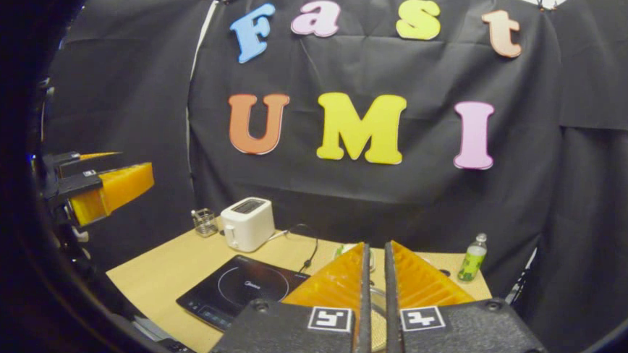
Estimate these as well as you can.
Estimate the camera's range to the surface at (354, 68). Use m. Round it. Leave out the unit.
0.89
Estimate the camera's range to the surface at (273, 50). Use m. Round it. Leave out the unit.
0.96
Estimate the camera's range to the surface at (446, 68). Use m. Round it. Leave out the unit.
0.74
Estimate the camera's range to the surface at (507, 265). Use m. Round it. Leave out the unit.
0.76
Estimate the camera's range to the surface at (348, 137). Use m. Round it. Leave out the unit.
0.95
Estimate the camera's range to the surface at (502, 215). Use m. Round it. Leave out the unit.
0.75
